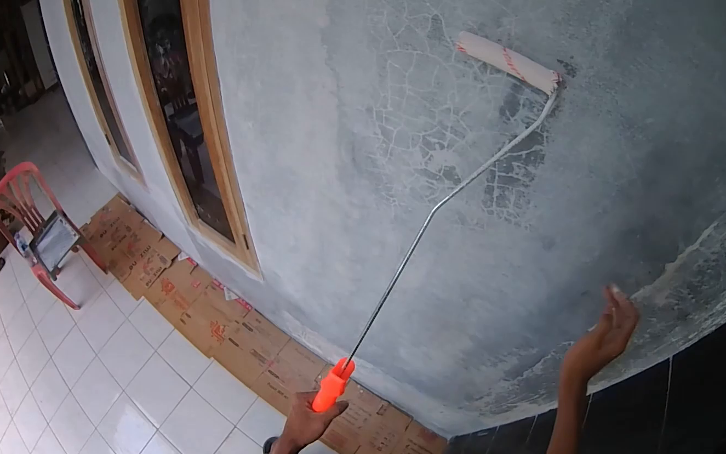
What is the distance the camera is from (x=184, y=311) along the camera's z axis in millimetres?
1636

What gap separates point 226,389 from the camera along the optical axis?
139.8 cm

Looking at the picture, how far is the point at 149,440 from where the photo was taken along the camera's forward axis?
1158 mm

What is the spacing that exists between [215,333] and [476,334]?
4.475ft

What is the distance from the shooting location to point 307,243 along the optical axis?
859 mm

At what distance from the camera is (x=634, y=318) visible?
29.5 centimetres

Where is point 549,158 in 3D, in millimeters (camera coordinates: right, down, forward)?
(230, -91, 369)

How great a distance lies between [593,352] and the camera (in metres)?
0.312

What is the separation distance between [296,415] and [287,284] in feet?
2.356

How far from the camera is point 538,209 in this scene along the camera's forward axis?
426 mm

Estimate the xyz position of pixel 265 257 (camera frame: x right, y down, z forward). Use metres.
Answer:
(-0.329, 0.098, 1.104)

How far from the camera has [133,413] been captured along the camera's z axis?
1.237 meters

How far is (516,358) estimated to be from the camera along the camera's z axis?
26.43 inches

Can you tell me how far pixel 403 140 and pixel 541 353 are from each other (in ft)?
1.716

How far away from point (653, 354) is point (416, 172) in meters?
0.560

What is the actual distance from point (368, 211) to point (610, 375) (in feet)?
2.033

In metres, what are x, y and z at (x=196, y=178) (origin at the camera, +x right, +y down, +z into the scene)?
(-1.165, -0.364, 2.155)
